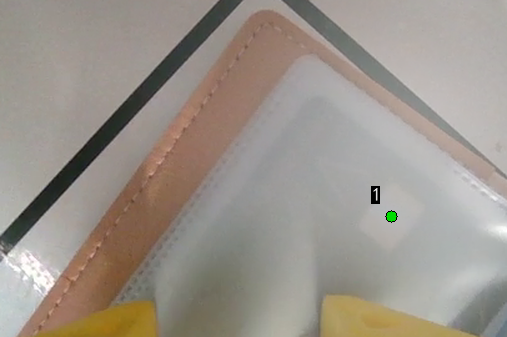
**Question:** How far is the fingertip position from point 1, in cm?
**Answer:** About 3.6 cm.

